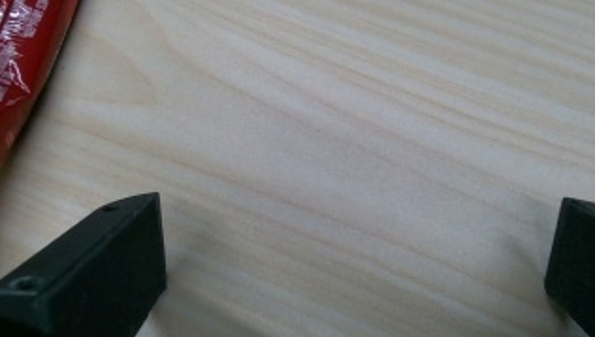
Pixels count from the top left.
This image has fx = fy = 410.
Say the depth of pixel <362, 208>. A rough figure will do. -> Maybe 10 cm.
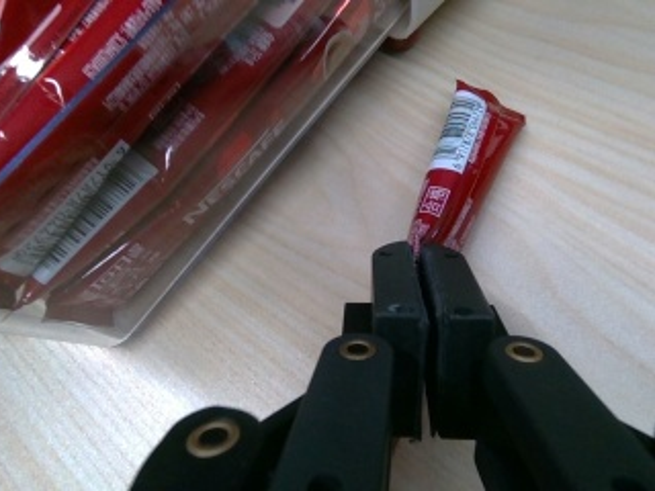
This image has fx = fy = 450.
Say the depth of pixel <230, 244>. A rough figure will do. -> Maybe 14 cm.
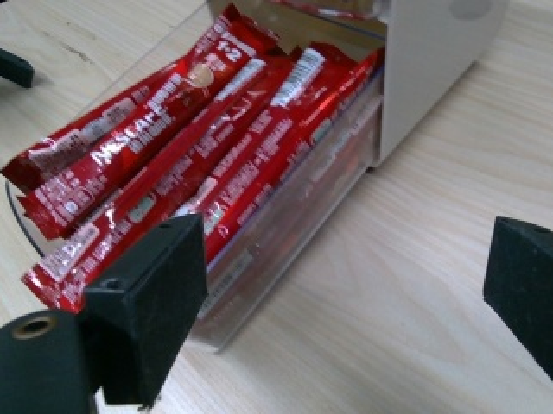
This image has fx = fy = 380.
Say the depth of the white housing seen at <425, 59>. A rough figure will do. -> Maybe 19 cm.
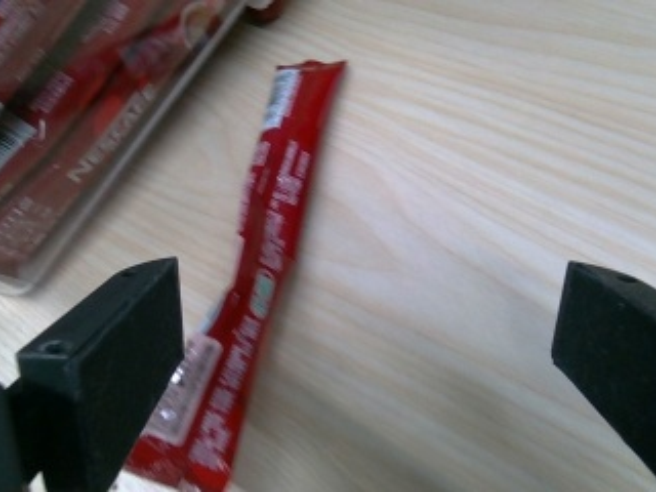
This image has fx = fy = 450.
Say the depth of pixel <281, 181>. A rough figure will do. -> Maybe 14 cm.
